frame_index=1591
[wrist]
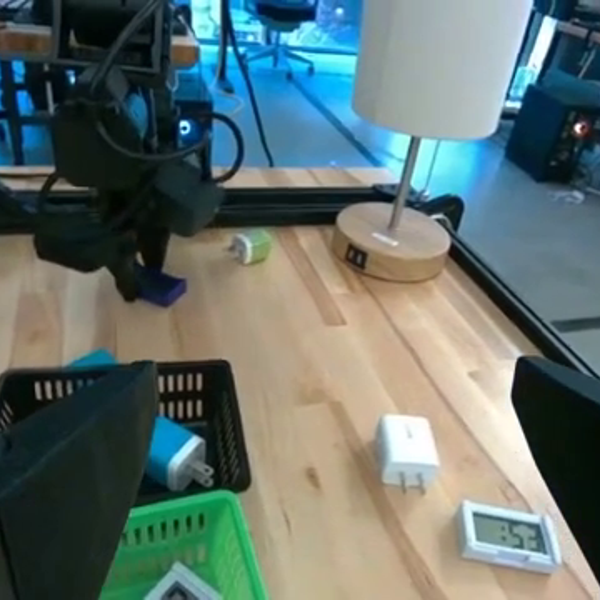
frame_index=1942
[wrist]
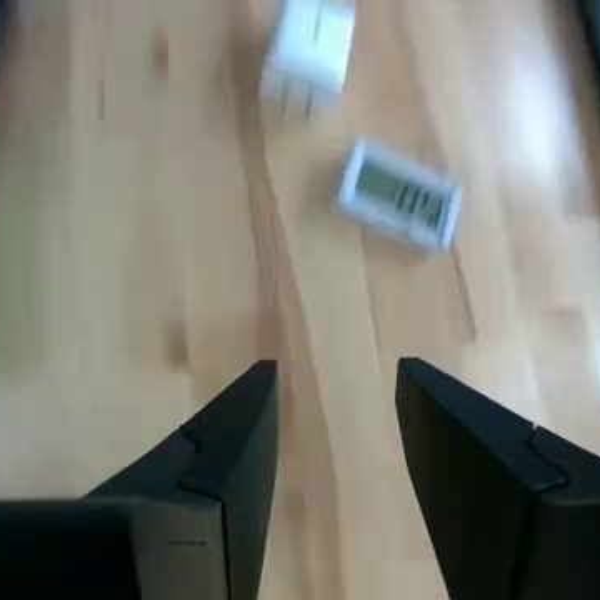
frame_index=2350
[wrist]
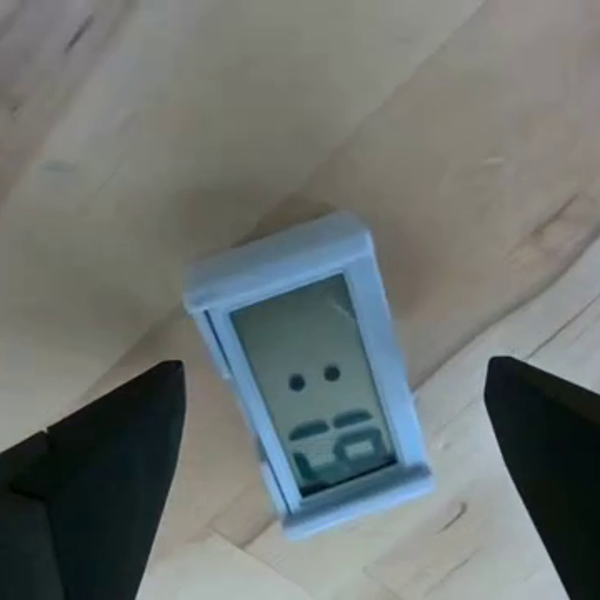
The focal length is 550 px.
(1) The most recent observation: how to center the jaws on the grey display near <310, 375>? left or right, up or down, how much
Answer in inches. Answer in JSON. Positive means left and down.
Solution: {"left_in": 0.3, "down_in": -0.2}
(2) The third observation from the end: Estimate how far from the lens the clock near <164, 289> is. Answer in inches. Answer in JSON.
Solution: {"estimate_in": 20.9}
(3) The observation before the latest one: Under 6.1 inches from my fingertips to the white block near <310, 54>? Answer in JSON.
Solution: {"estimate": false}
